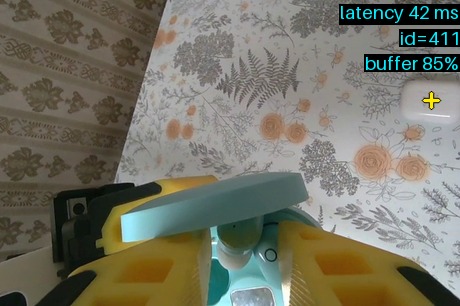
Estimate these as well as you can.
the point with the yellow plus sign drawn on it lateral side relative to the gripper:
right
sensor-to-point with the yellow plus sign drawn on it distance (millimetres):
309
